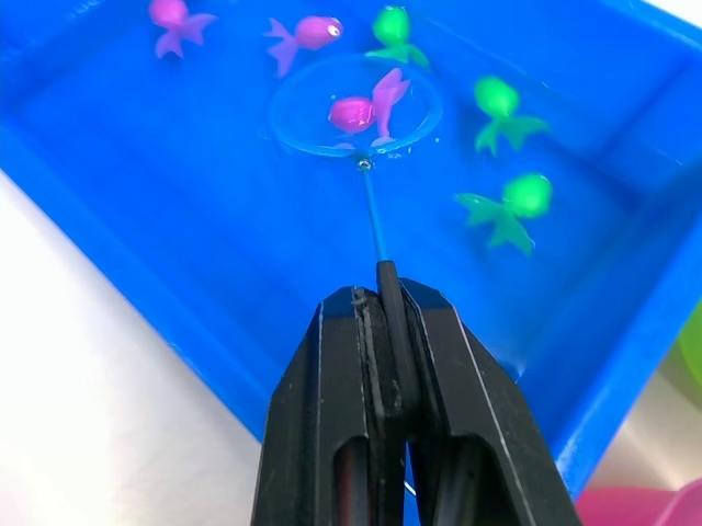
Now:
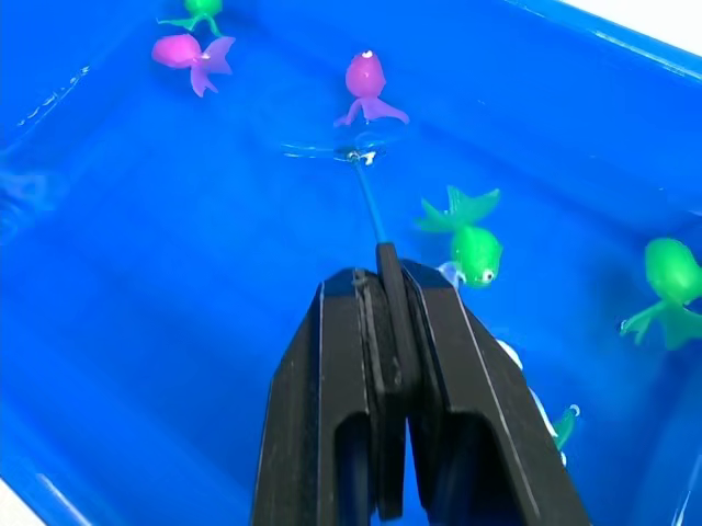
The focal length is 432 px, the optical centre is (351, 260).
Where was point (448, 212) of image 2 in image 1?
moved
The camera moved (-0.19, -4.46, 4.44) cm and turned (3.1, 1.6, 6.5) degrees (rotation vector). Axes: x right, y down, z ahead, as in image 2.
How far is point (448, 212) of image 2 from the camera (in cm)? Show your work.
Match in image 1: it moved, so can't triangulate
Estimated depth ≈ 18.1 cm
